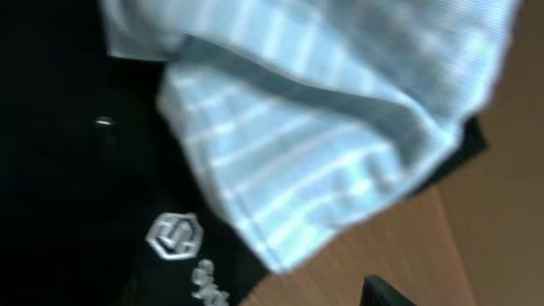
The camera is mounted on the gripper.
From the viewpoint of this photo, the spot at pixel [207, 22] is 10.8 cm away.
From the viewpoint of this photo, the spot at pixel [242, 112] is 12.7 cm away.
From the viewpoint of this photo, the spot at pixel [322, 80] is 11.5 cm away.
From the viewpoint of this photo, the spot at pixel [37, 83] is 13.1 cm away.
